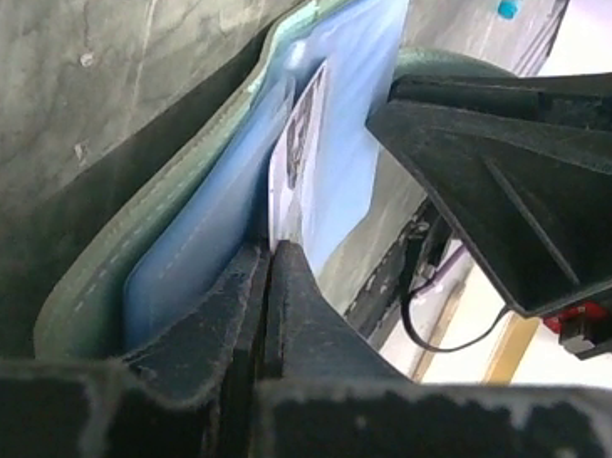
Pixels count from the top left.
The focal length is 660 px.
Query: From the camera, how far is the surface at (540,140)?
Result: The camera is 7.0 in from the surface at (540,140).
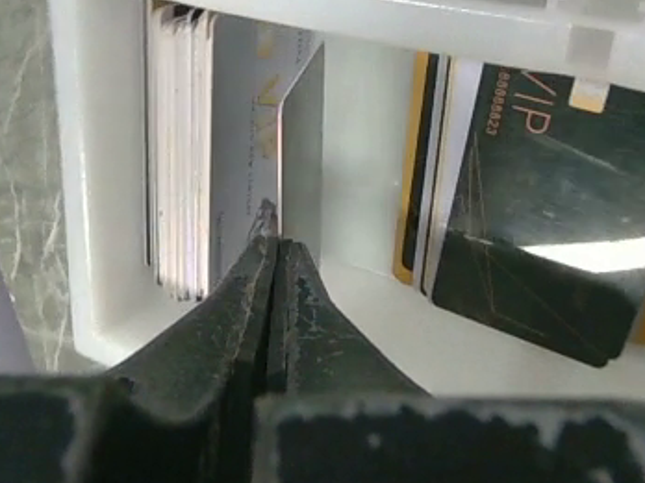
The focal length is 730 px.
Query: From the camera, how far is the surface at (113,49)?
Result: The camera is 7.0 in from the surface at (113,49).
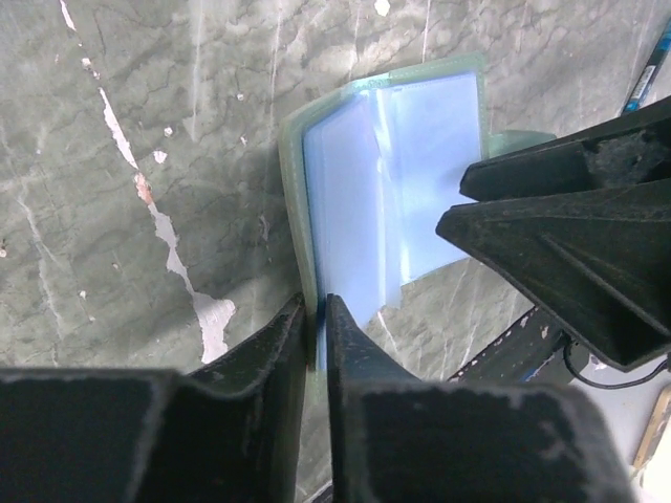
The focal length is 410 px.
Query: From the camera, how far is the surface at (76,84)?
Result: The camera is 4.7 in from the surface at (76,84).
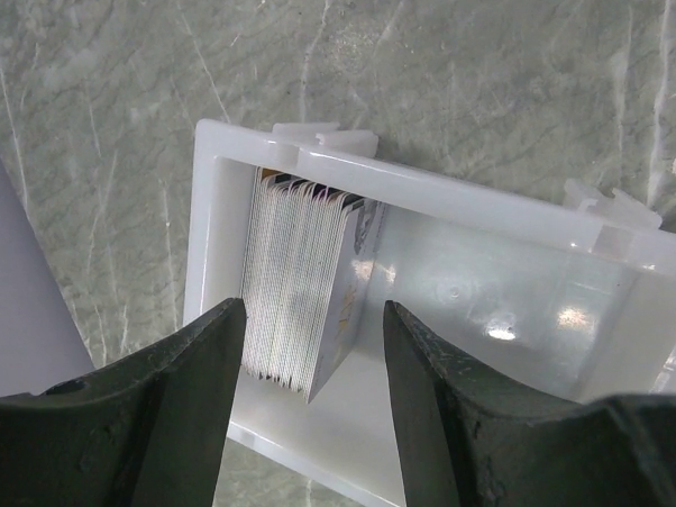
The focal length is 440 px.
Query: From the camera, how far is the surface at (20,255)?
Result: The camera is 12.5 in from the surface at (20,255).
